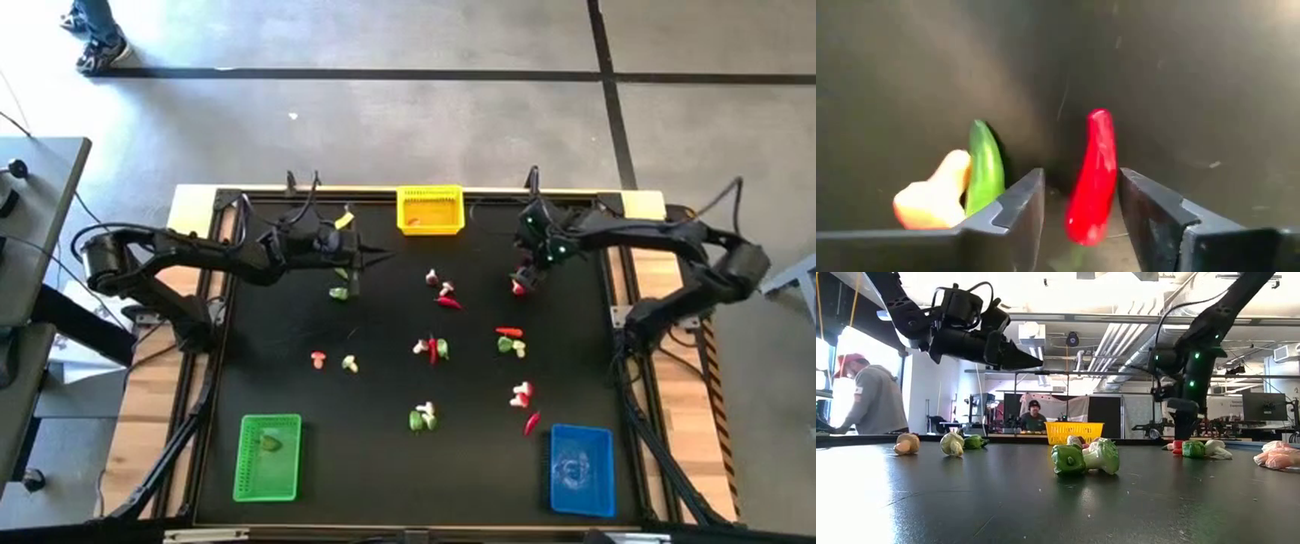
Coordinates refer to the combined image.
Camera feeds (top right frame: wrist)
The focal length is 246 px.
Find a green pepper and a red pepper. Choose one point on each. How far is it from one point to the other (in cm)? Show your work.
Green pepper: pixel (983, 170), depth: about 10.5 cm
Red pepper: pixel (1095, 174), depth: about 10.3 cm
Gap across the image: about 4.7 cm
Depth gap = 10.5 - 10.3 = 0.2 cm
Total distance = sqrt(gap across the image^2 + depth gap^2) = sqrt(4.7^2 + 0.2^2) = 4.7 cm
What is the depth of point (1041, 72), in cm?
11.4
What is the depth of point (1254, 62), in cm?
11.5
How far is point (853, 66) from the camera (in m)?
0.112
